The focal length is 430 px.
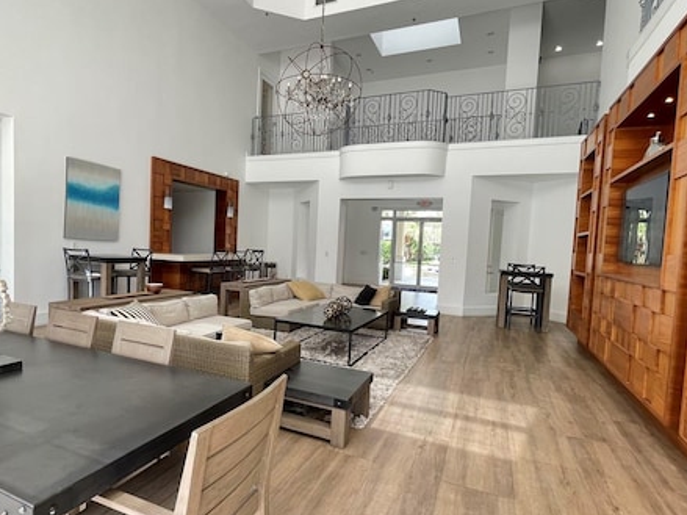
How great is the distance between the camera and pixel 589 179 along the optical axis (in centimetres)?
586

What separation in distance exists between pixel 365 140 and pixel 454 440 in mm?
8590

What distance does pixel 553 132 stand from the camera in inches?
374

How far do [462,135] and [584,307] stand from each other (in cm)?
559

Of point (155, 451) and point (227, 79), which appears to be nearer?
point (155, 451)

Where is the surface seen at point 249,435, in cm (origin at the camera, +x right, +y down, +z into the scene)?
(-27, 50, 114)

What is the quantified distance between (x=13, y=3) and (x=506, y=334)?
7.64 m

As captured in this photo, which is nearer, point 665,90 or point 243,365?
point 243,365

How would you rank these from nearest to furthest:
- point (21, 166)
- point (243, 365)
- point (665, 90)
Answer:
point (243, 365) → point (665, 90) → point (21, 166)

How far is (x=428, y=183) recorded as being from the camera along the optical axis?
8.69 metres

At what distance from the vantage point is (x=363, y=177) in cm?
892

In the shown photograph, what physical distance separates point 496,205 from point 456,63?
469 cm

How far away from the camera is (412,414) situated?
327cm

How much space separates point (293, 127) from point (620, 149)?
7.12 meters

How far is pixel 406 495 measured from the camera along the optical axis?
2191mm

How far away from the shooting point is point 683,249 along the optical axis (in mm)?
2688

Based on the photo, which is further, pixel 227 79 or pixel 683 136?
pixel 227 79

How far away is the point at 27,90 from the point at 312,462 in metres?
5.39

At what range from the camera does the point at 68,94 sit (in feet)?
17.4

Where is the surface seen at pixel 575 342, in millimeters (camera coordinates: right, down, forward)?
(3109, 1167, 6142)

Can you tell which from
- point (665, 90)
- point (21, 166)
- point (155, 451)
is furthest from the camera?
point (21, 166)

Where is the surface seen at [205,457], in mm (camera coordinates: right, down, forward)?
(-329, 474, 962)

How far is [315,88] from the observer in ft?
17.8
